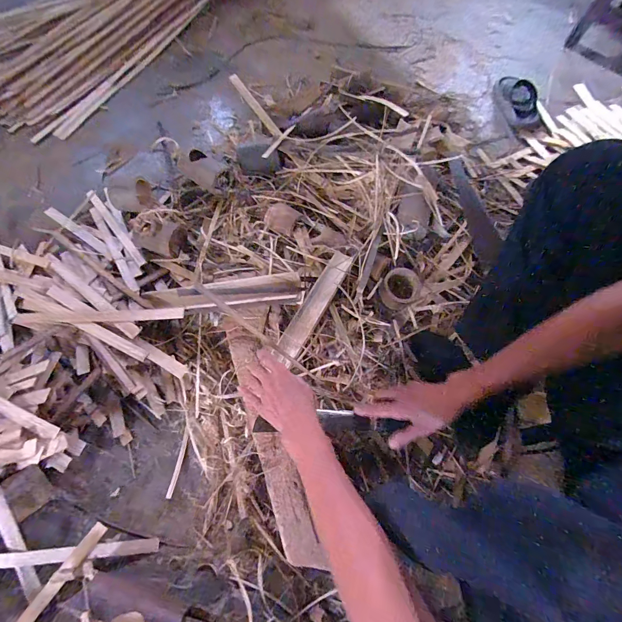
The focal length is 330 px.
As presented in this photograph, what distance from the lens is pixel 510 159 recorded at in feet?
3.00

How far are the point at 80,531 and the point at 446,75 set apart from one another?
1.54 m

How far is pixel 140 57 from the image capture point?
3.899 ft

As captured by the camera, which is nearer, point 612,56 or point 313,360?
point 313,360

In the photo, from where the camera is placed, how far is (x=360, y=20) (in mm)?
1314

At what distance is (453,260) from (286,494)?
592 millimetres

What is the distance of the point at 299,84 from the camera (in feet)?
3.45

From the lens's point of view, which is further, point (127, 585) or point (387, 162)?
point (387, 162)

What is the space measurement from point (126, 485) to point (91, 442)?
99 millimetres

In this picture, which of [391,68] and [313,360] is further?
[391,68]

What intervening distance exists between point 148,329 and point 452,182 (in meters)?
0.81

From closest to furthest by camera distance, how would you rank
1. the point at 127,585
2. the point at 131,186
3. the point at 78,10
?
the point at 127,585 → the point at 131,186 → the point at 78,10

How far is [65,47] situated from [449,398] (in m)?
1.57

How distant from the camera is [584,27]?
115.8 centimetres

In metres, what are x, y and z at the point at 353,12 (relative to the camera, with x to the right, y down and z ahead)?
(0.166, -1.181, 1.305)

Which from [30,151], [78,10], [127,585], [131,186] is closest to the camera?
[127,585]

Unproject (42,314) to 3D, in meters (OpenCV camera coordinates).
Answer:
(-0.525, 0.007, 0.646)

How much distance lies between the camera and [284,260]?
72.7 cm

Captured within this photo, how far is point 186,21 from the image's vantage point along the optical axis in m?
1.18

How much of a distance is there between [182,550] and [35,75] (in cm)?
138.6

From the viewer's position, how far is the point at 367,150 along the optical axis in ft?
2.71

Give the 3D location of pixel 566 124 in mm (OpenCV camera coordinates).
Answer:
(734, -535, 949)

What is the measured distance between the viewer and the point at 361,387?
62.0 cm
